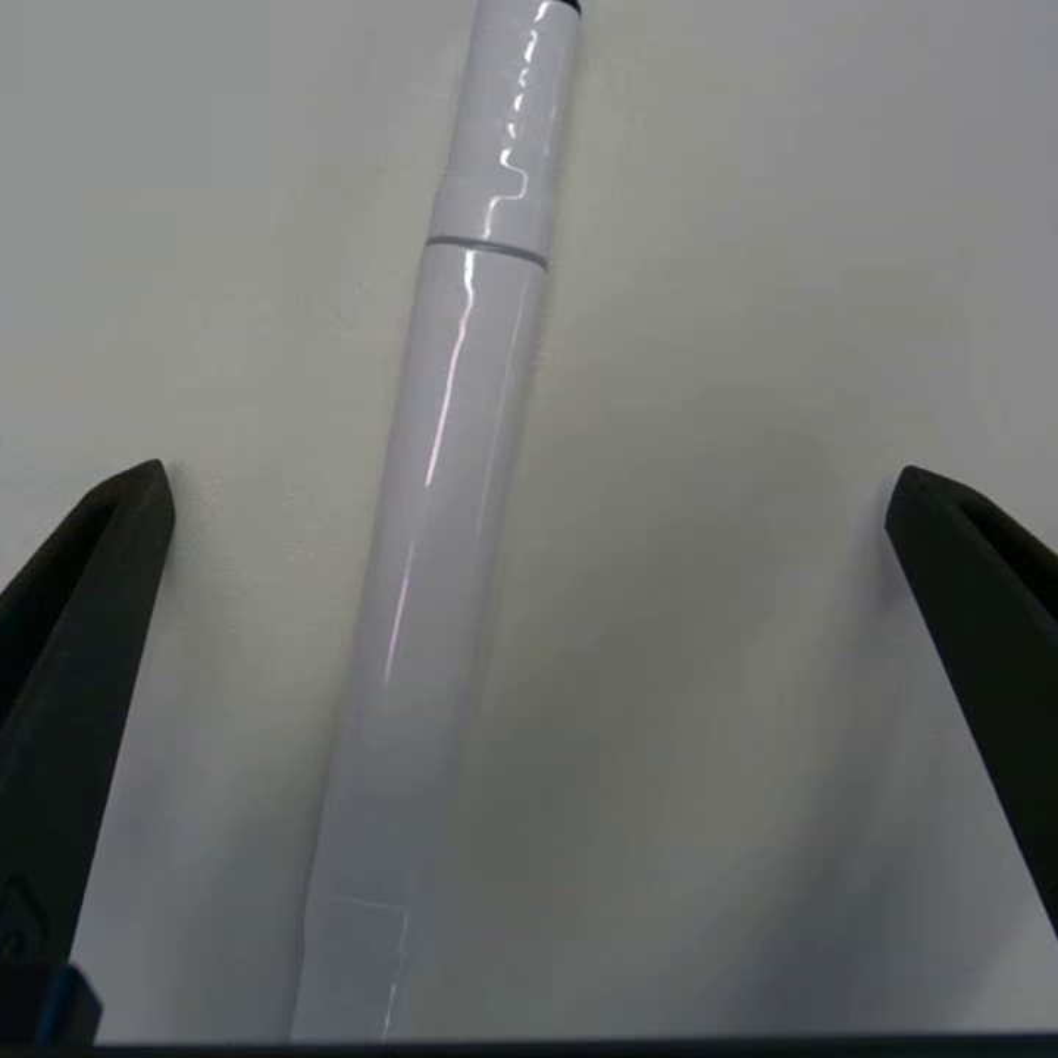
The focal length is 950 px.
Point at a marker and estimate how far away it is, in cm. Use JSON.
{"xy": [437, 559], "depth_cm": 13.1}
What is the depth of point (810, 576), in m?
0.13
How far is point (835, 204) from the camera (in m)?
0.13
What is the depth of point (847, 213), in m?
0.13
